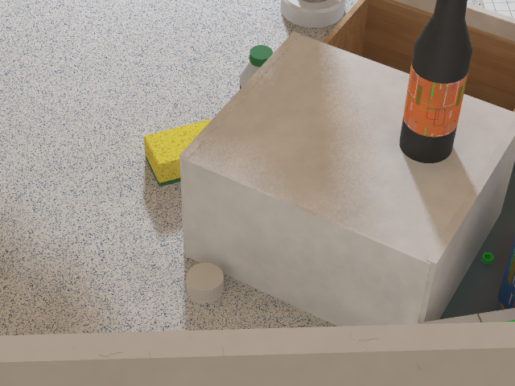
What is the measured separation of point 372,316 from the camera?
118.8cm

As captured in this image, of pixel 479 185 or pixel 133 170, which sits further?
pixel 133 170

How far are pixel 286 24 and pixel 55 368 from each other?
106.5cm

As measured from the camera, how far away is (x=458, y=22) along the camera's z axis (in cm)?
106.9

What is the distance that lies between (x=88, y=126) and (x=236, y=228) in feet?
1.150

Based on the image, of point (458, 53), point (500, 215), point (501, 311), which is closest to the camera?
point (458, 53)

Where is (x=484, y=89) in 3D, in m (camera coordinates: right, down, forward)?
(0.314, -0.143, 1.476)

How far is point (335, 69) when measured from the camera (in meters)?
1.300

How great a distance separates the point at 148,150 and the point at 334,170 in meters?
0.314

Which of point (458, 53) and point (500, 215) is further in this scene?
point (500, 215)

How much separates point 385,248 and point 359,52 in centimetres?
50.3

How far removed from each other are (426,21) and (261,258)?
1.462 feet

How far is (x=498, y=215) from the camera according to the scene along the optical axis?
4.438ft

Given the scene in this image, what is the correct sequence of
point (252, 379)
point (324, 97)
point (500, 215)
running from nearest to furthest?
point (252, 379) < point (324, 97) < point (500, 215)

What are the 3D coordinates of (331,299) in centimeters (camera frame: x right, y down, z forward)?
(8.3, 12.1, 120.7)

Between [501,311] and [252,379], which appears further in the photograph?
[501,311]

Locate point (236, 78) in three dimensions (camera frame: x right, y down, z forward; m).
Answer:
(-0.031, -0.166, 1.544)

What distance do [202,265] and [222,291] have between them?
0.127 feet

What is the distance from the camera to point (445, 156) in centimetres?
118.9

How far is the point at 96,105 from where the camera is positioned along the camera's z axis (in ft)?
4.908

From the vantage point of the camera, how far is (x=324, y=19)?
1.618 metres

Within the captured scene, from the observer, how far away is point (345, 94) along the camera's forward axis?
4.158ft

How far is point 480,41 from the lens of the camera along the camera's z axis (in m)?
1.429
